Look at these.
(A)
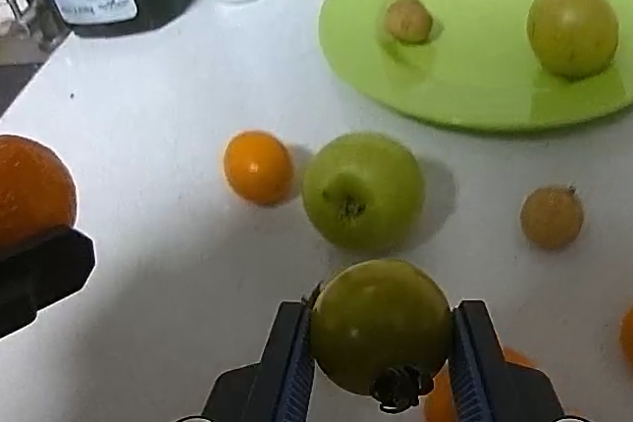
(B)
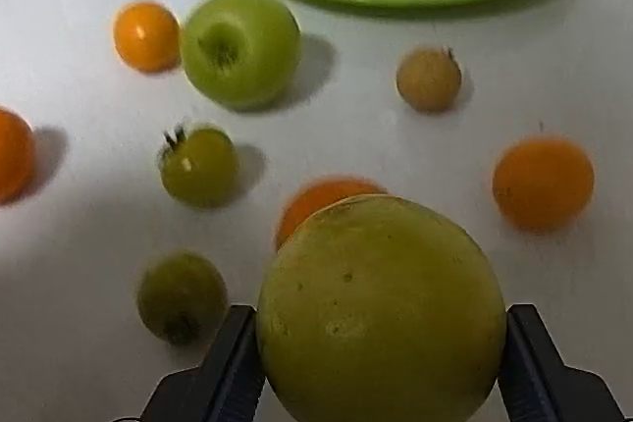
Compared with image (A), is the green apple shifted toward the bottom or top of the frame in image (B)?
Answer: top
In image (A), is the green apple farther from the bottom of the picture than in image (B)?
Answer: no
